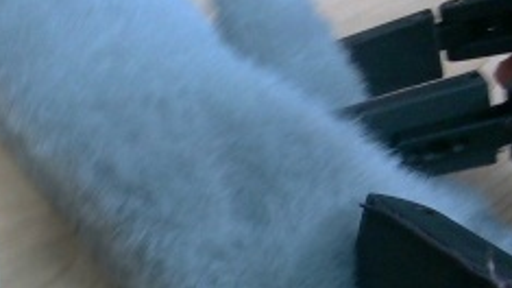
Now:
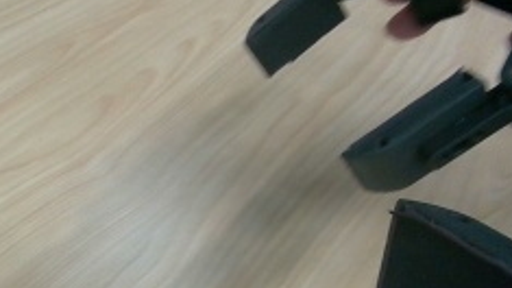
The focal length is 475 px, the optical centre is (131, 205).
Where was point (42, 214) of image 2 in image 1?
out of view
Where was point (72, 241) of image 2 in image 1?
out of view
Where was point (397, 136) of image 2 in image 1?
moved
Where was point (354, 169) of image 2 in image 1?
moved
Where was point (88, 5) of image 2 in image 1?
out of view
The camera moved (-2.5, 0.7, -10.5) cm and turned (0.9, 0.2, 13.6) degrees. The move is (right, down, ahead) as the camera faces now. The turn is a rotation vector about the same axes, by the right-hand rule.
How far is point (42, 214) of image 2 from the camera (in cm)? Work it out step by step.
Same point in image 1: out of view, so can't triangulate
Estimated depth ~ 26.3 cm
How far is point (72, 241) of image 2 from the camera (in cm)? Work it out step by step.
Same point in image 1: out of view, so can't triangulate
Estimated depth ~ 25.4 cm
